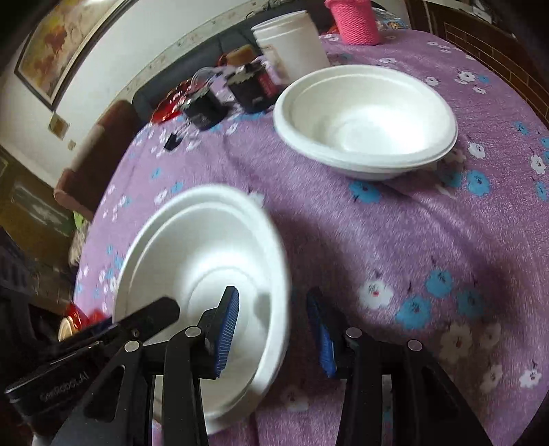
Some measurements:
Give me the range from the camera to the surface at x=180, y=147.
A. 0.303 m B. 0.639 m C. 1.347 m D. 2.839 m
A. 0.303 m
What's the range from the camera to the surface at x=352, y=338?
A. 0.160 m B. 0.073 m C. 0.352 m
B. 0.073 m
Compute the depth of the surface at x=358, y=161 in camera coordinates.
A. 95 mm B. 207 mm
A. 95 mm
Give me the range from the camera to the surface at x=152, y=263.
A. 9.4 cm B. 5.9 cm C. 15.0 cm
C. 15.0 cm
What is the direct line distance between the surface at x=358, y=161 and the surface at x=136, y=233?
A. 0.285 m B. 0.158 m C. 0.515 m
A. 0.285 m
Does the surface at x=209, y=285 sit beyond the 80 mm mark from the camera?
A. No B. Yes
B. Yes
